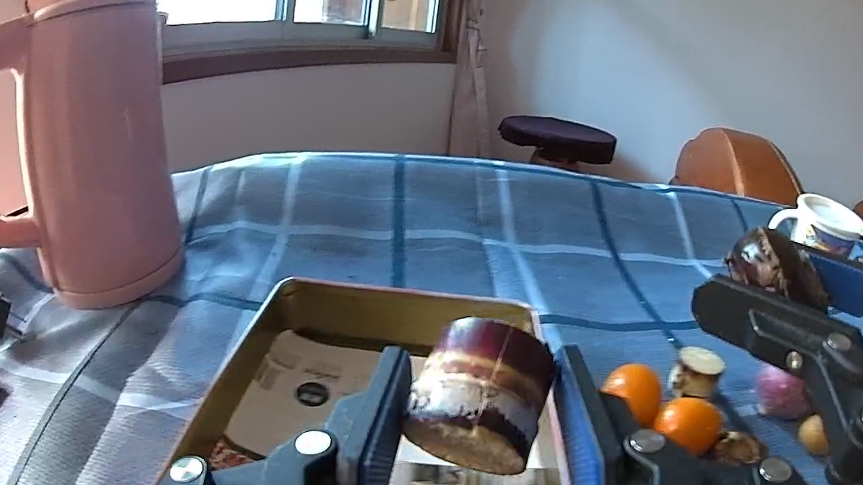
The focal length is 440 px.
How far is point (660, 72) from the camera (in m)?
2.172
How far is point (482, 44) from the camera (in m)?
2.297
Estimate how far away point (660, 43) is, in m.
2.113
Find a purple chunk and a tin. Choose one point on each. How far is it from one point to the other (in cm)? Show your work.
Purple chunk: at (479, 395), depth ~ 9.2 cm
Tin: at (255, 336), depth ~ 20.0 cm
Difference in the image plane ~ 11.5 cm
Depth difference = 20.0 - 9.2 = 10.8 cm
Straight-line distance = sqrt(difference in the image plane**2 + depth difference**2) = sqrt(11.5**2 + 10.8**2) = 15.8 cm
